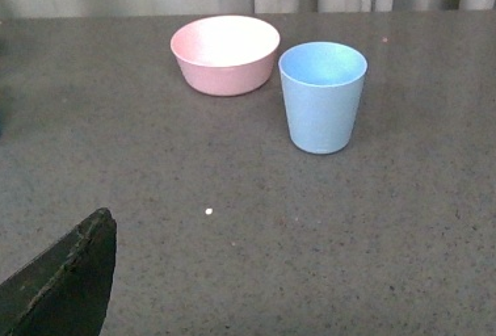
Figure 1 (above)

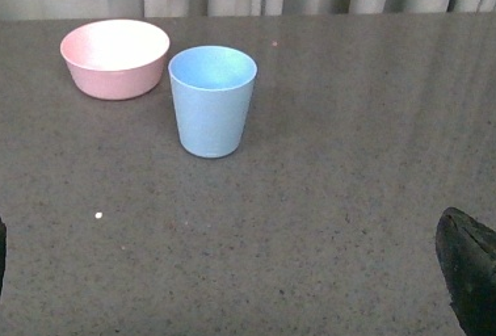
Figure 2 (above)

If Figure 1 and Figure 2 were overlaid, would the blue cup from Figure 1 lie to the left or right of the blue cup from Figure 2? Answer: right
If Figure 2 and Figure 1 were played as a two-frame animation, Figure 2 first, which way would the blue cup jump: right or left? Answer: right
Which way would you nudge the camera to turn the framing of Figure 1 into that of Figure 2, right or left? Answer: right
